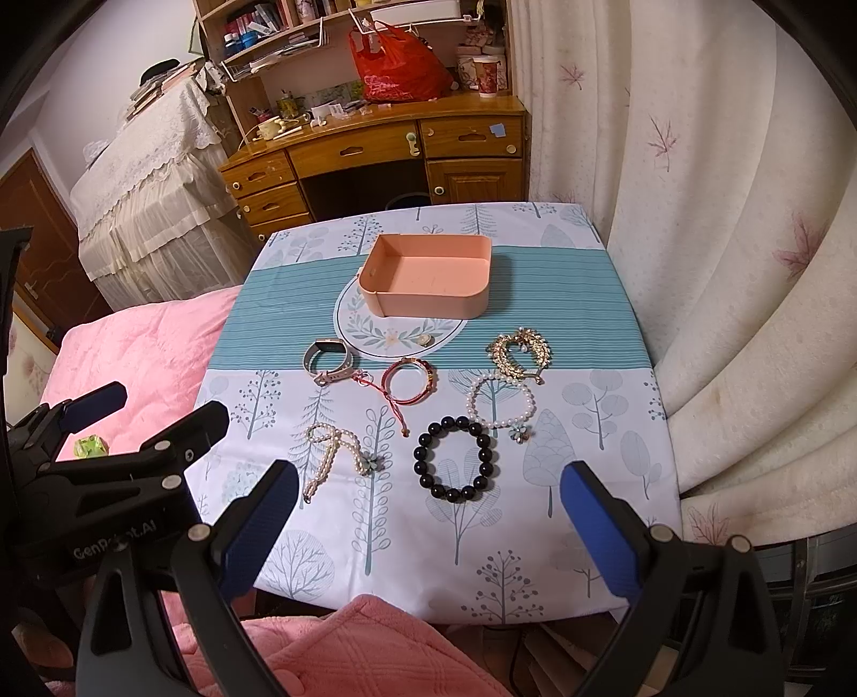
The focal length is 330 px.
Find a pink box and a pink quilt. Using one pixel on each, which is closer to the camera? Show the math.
Pink box: at (408, 274), depth ~ 48.6 cm
Pink quilt: at (156, 347), depth ~ 70.8 cm
Depths: 48.6 < 70.8
Closer: pink box
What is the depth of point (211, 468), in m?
0.366
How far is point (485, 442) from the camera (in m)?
0.330
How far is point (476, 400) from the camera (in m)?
0.367
